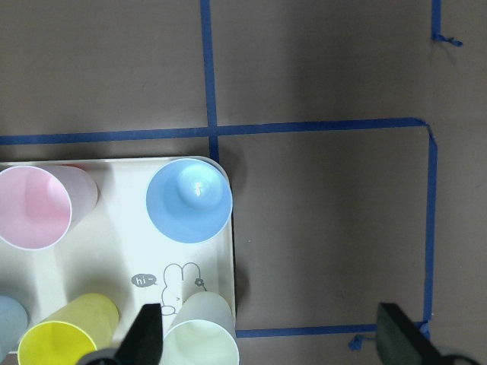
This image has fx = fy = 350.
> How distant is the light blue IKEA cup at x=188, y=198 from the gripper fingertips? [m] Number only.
0.247
